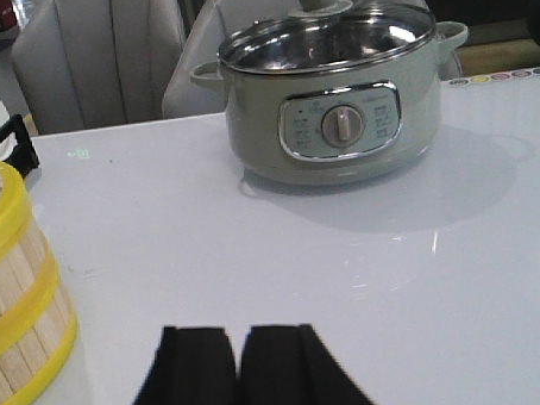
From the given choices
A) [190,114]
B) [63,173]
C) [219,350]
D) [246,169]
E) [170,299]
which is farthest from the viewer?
[190,114]

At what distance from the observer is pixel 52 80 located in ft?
5.003

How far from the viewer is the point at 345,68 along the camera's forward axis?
56.3 centimetres

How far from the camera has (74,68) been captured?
1.564 metres

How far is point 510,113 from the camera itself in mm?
750

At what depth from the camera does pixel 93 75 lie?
1564mm

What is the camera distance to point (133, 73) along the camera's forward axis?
152.4 cm

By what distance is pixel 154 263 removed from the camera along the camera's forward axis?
571mm

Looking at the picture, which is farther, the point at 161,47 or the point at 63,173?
the point at 161,47

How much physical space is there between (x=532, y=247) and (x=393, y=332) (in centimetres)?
15.8

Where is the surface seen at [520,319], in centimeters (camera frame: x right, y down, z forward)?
(17.7, 8.3, 42.9)

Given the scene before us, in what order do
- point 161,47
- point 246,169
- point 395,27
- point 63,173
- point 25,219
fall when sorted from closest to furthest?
point 25,219 < point 395,27 < point 246,169 < point 63,173 < point 161,47

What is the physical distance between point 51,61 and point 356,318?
132.7cm

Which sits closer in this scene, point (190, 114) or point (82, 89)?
point (190, 114)

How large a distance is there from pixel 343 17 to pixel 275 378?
0.594m

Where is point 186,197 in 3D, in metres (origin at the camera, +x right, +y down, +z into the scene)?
(-0.098, -0.006, 0.681)

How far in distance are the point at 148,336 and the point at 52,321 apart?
0.077 m

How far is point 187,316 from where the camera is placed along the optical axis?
19.45 inches

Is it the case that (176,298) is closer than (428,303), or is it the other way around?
(428,303)

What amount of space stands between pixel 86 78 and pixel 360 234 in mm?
1218

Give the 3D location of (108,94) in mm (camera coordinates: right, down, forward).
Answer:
(-438, -293, 1576)

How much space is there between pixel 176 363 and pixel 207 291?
0.426m

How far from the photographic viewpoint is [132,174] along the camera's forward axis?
2.480 ft
